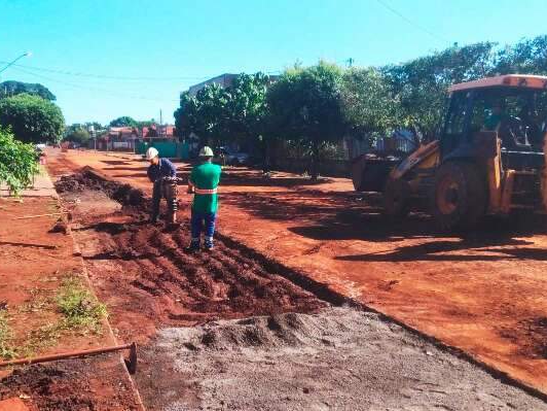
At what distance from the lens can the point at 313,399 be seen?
13.4 ft

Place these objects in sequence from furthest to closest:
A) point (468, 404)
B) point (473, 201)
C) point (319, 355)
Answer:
point (473, 201)
point (319, 355)
point (468, 404)

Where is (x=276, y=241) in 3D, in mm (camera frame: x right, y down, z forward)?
(48, 675, 10711)

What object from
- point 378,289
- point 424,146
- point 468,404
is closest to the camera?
point 468,404

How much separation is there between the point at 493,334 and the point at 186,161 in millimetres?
49646

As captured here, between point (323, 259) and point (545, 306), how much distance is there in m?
3.51

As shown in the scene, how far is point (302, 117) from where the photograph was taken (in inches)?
1025

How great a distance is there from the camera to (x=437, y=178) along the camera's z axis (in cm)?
1159

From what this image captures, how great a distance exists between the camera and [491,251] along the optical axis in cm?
947

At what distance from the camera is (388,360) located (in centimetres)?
485

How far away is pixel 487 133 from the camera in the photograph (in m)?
10.6

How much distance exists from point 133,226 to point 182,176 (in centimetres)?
1851

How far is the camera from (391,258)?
9.09m

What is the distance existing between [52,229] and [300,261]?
18.1 feet

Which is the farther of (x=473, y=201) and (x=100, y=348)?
(x=473, y=201)

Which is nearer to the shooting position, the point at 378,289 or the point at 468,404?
the point at 468,404

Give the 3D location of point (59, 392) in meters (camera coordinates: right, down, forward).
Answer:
(-1.48, 1.29, 3.94)

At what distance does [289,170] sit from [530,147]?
90.1ft

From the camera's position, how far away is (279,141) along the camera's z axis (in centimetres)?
3922

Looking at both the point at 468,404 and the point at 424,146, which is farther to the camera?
the point at 424,146

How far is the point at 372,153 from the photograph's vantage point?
637 inches

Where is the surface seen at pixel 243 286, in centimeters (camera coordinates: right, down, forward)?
(-41, 110, 770)

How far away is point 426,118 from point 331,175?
11438mm
